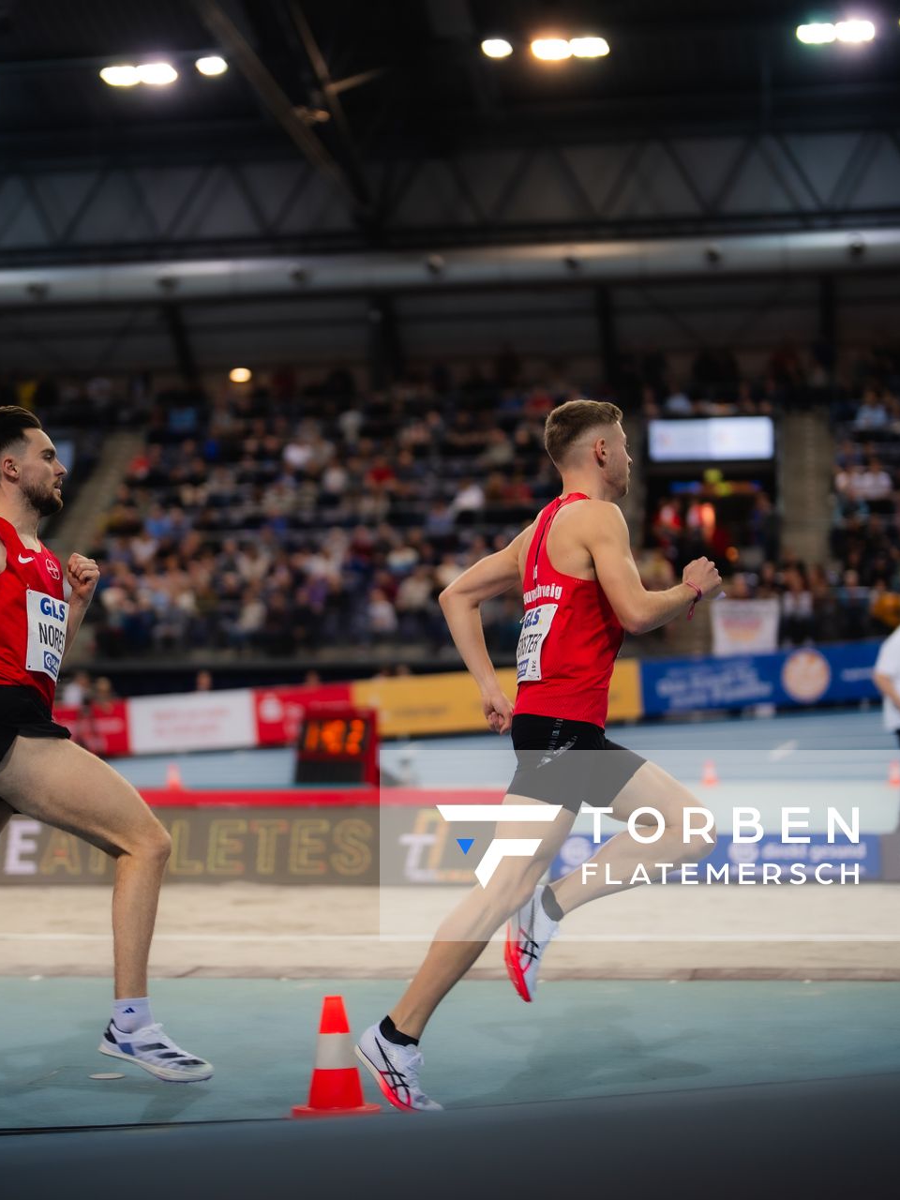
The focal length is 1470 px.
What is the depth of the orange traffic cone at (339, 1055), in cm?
414.8
